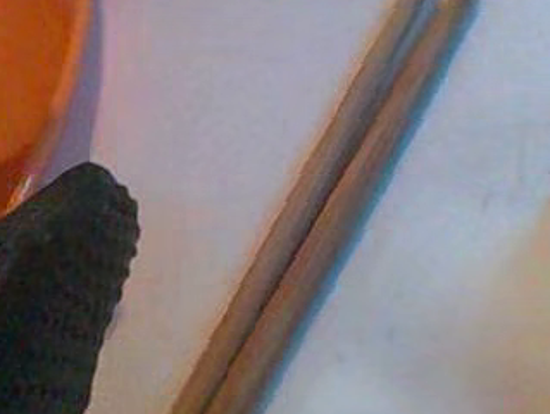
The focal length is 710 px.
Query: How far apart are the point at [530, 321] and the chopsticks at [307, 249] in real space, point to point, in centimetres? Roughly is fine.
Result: I get 4 cm.
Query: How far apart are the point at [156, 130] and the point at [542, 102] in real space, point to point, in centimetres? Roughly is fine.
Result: I get 9 cm.
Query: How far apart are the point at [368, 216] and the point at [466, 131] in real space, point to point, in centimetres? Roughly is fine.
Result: I get 2 cm.
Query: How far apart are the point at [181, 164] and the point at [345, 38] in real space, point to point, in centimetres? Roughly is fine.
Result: I get 4 cm.
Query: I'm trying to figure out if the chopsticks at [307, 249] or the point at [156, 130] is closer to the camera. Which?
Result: The chopsticks at [307, 249], by the look of it.
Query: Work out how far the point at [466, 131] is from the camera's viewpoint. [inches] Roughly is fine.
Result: About 5 in.
